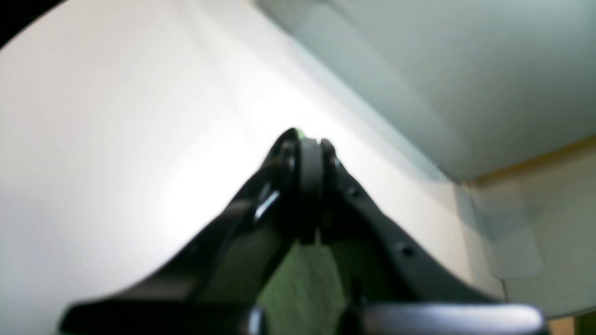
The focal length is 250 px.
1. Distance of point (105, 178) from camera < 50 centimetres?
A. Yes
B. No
A. Yes
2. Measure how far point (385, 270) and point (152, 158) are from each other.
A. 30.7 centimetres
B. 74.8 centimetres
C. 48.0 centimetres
A. 30.7 centimetres
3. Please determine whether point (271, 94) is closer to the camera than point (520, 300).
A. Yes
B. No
A. Yes
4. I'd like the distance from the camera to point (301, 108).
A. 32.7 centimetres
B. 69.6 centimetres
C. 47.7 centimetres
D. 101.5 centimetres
C. 47.7 centimetres
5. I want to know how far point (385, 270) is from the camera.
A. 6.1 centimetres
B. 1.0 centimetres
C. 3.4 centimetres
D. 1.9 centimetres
A. 6.1 centimetres
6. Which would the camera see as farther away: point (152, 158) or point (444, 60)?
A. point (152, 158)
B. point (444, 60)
B. point (444, 60)
